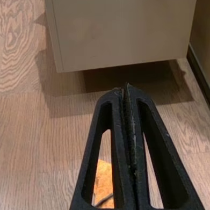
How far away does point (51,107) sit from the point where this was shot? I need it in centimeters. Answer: around 105.1cm
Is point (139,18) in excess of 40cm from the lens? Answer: yes
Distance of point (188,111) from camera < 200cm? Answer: yes
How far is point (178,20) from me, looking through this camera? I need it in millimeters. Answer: around 932mm
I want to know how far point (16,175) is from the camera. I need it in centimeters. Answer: around 88.9cm
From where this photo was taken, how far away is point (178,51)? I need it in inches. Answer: around 39.7in
